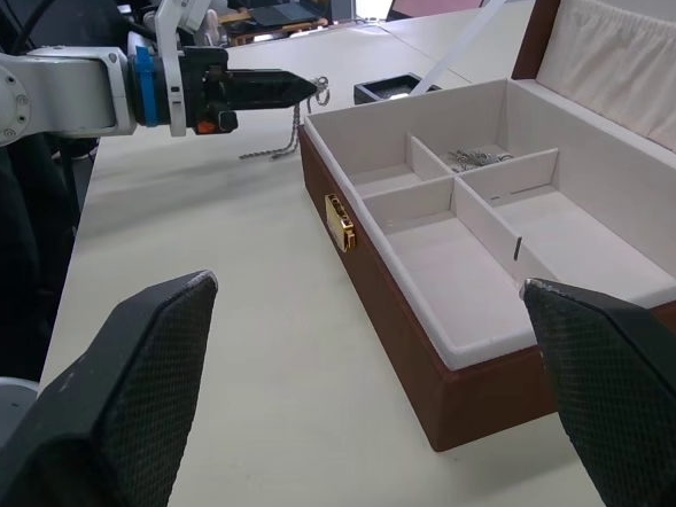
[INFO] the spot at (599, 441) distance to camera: 0.075 meters
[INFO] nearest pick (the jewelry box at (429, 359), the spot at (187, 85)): the jewelry box at (429, 359)
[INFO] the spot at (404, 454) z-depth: 0.177 meters
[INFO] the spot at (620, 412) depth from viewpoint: 0.070 meters
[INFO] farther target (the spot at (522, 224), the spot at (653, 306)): the spot at (522, 224)
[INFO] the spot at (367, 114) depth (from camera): 0.318 meters
